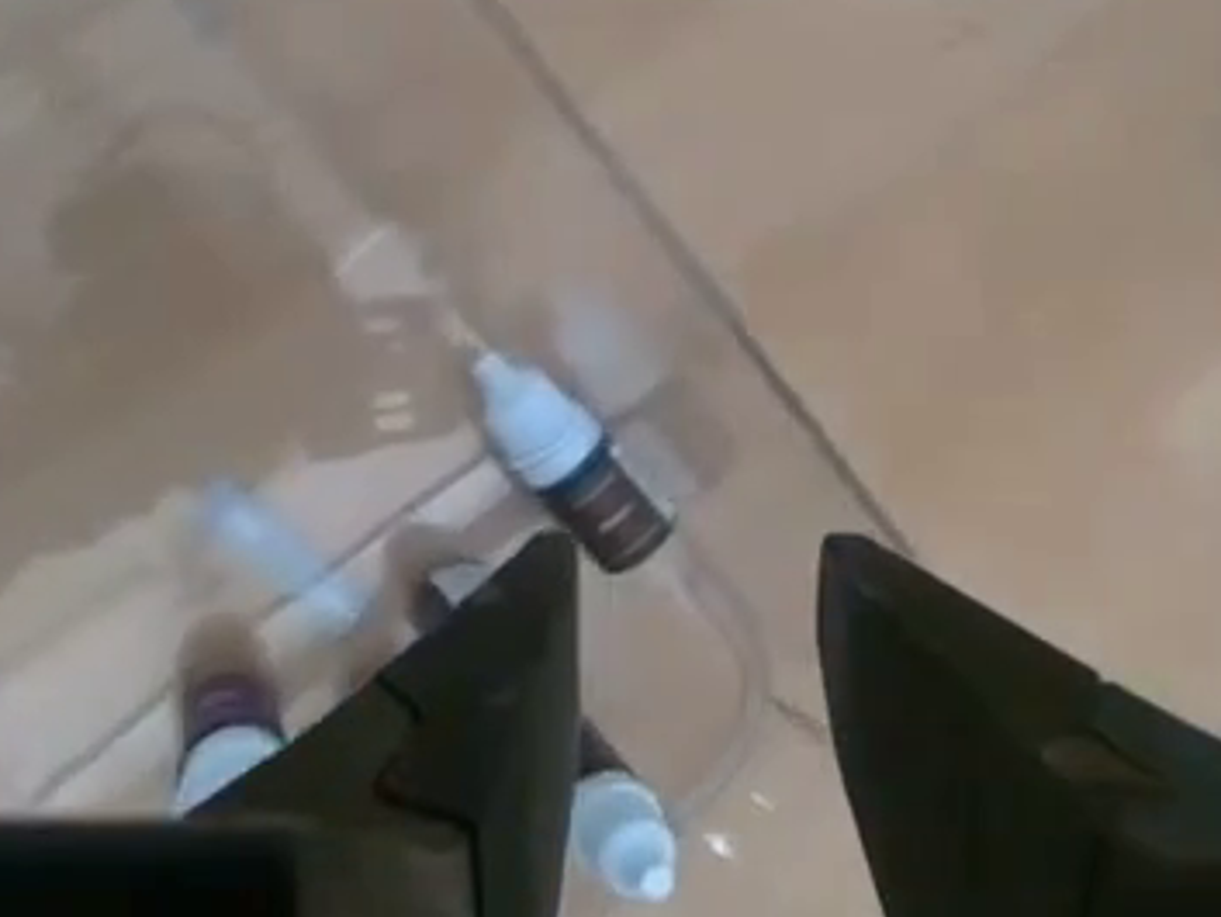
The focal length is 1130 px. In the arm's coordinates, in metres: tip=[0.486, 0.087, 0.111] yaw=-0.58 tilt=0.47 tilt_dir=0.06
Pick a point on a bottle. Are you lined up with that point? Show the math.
Bottle: at (551, 441)
Spot straight below the gripper: (407, 456)
Offset right in the picture ≈ 0.022 m
Offset up in the picture ≈ 0.003 m
Picture right, in the arm's axes = (cos(yaw), sin(yaw)) = (cos(-0.58), sin(-0.58)) = (0.836, -0.548)
Picture up, in the arm's axes = (-sin(yaw), cos(yaw)) = (0.548, 0.836)
Move = offset right · picture right + offset up · picture up = 0.022 · (0.836, -0.548) + 0.003 · (0.548, 0.836) = (0.020, -0.010) m
New position = tip + move = (0.486, 0.087) + (0.020, -0.010) = (0.506, 0.077) m
Length of the move = √(0.020² + (-0.010)²) = 0.022 m
Lined up (within 0.02 m)? 0.022 ≥ 0.02, so no
